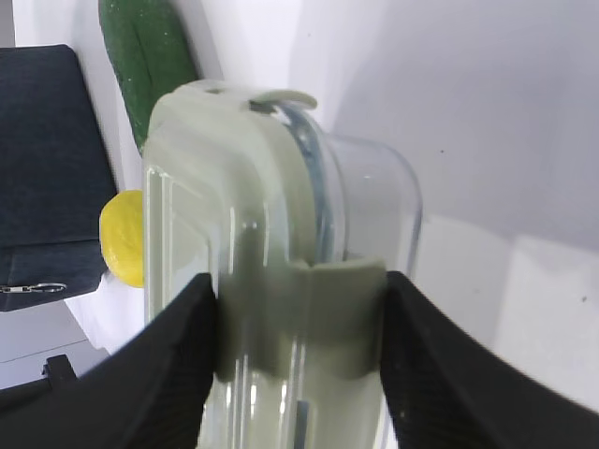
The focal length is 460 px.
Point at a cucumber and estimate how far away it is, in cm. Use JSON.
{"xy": [151, 57], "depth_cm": 24.7}
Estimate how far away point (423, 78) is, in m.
0.151
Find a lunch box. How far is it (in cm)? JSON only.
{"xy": [254, 234], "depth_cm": 9.4}
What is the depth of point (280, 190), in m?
0.092
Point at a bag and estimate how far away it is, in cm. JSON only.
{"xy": [47, 167], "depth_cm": 38.8}
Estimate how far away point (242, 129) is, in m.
0.103
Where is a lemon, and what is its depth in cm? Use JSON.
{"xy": [125, 238], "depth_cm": 29.8}
